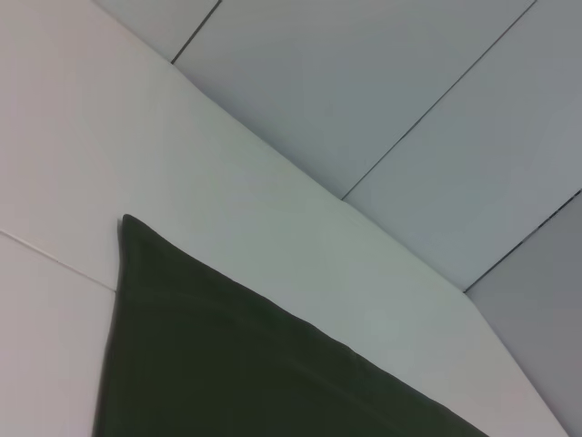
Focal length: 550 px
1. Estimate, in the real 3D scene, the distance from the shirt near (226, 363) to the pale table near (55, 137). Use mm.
217 mm
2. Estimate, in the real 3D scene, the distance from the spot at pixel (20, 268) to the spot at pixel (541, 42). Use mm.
906 mm
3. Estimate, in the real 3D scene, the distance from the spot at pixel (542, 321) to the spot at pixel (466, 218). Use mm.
227 mm
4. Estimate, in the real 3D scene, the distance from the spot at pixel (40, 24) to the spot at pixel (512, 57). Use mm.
727 mm
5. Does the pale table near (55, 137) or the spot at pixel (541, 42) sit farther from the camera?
the spot at pixel (541, 42)
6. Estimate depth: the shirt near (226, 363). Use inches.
13.9 in
